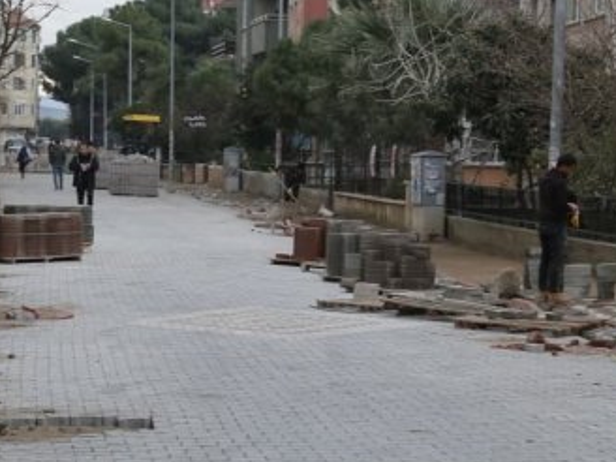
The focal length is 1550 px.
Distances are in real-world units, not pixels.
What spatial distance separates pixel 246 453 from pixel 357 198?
3122cm

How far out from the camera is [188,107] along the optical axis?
7326 centimetres

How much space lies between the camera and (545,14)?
112ft

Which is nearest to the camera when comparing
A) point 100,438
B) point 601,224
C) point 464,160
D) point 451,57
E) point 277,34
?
point 100,438

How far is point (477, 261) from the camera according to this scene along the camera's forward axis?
92.0 feet

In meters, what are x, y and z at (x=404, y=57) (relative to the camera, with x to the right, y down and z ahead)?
(1.99, -3.58, 32.02)

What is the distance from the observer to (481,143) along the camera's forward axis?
1549 inches

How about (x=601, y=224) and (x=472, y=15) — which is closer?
(x=601, y=224)

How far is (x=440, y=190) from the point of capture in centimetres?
3319

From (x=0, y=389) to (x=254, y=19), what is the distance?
6344 centimetres

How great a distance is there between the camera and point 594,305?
20414mm

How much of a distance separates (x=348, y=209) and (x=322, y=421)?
30.9 metres

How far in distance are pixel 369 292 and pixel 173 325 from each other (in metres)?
3.93

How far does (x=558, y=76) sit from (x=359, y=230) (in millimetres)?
3898

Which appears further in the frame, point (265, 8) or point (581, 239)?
point (265, 8)

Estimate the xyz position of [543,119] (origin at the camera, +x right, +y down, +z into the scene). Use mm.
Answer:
(4488, -2132, 29828)

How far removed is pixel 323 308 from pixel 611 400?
7.32 meters

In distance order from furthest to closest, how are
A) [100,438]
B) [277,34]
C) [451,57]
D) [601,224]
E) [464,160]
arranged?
[277,34] → [464,160] → [451,57] → [601,224] → [100,438]

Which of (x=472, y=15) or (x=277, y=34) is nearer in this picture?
(x=472, y=15)

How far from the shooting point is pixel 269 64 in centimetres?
5050

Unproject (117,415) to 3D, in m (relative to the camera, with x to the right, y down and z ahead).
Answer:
(-1.35, 1.32, 10.94)

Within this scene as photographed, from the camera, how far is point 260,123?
54.2 metres

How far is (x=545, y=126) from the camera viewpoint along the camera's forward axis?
29656 millimetres
